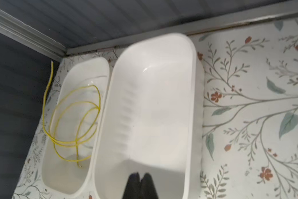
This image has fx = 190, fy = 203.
* **the white tray at 150,115 distance along gripper axis:** 22.1cm
* **the white tray at 150,115 offset left or right of the fingertips:** right: 2.0cm
